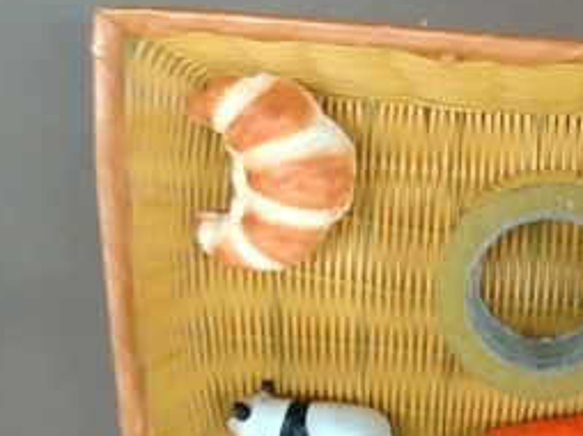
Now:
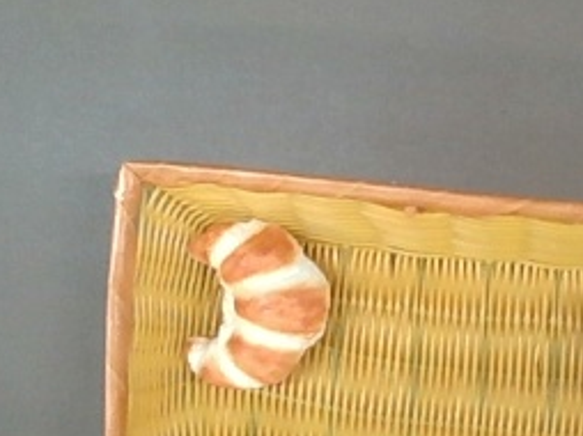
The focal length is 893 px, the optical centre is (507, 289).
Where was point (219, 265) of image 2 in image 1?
[224, 129]
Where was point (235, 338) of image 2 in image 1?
[249, 215]
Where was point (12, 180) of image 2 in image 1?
out of view
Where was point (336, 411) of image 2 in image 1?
[369, 290]
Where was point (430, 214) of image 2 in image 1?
[472, 63]
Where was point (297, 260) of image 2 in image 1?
[315, 121]
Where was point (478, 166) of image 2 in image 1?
out of view
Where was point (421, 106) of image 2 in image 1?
out of view
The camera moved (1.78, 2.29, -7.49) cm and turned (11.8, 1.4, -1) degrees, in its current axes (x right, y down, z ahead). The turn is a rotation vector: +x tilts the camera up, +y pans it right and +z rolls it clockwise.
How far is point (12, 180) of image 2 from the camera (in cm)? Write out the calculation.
Match in image 1: out of view, so can't triangulate
Depth ≈ 54.8 cm
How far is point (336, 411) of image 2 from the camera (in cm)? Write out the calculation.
Match in image 1: (369, 290)
Lens distortion: small
With the camera's turn undone = (369, 290) rotated by (-11.8, -1.4, 1) degrees = (342, 474)
Disparity in y = 474 - 411 = 63 px
Pixels from centre = 474 - 289 = 185 px
Depth = (focal length · move down - pixels from centre · move ahead) / disparity = (893 · 2.29 - 185 · (-7.49)) / 63 = (2044.97 - (-1385.65)) / 63 = 3430.62 / 63 = 54.5 cm
